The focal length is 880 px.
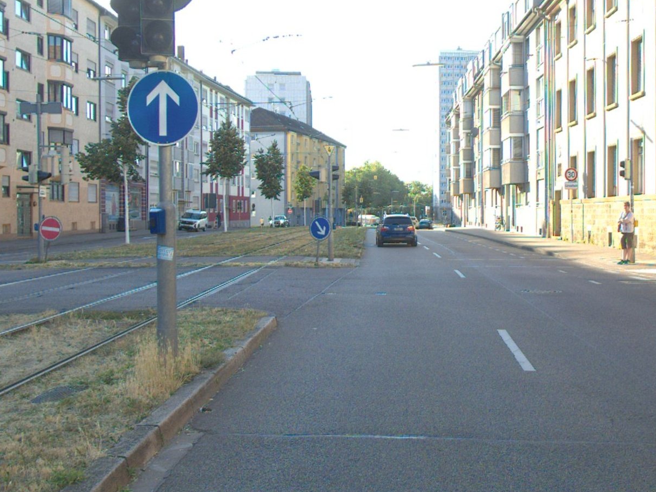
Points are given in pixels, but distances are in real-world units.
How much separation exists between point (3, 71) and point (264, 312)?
133ft

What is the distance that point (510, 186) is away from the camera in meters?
58.1

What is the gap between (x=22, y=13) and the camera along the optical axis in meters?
52.0

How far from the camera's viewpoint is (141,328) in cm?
1115

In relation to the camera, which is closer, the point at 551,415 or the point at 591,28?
the point at 551,415

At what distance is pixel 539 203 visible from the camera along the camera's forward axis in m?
48.2

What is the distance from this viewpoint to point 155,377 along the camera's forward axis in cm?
697

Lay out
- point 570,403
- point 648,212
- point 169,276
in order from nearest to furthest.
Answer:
point 570,403, point 169,276, point 648,212

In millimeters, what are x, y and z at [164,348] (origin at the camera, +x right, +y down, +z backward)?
(-1627, 975, -9002)

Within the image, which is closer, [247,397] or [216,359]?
[247,397]

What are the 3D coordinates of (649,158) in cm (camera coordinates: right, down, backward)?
(1085, -281, -2887)

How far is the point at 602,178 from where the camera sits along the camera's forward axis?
34.8 m

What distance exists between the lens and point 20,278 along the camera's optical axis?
20450 millimetres

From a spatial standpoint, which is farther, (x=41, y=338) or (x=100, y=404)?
(x=41, y=338)

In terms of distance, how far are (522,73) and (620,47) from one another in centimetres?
2084

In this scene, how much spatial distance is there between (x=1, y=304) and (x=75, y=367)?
680 centimetres

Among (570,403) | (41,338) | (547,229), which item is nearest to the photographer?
(570,403)

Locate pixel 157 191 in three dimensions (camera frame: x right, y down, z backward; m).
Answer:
(-15.28, -4.68, -80.30)

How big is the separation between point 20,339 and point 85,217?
5340 cm

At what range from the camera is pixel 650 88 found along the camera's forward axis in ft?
94.3

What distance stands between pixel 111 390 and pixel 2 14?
45.4 metres

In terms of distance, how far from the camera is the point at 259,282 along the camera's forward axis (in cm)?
1867

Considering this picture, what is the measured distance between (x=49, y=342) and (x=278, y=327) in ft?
9.05
